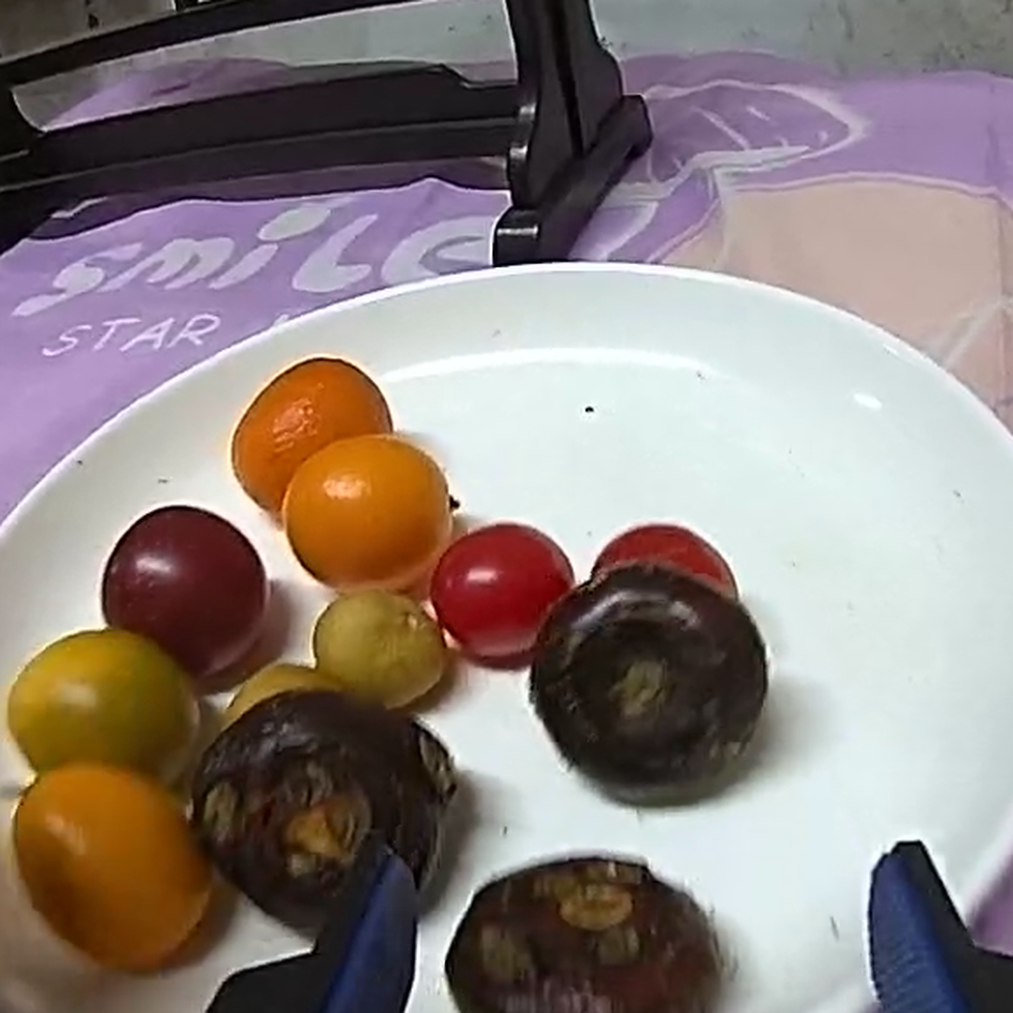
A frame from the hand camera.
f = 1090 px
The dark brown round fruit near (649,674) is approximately 4.2 cm in width.
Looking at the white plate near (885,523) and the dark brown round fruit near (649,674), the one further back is the white plate.
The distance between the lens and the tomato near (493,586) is 22.1 cm.
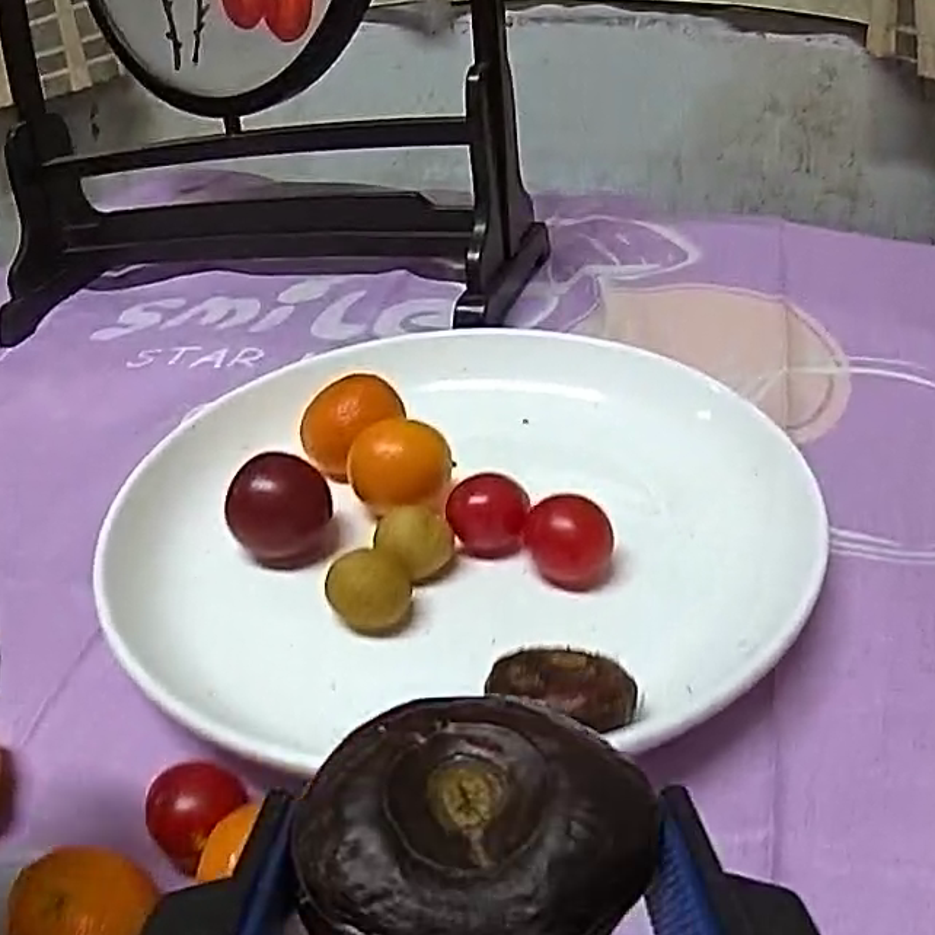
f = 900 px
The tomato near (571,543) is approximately 3.0 cm in width.
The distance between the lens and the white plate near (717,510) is 32.5 cm.
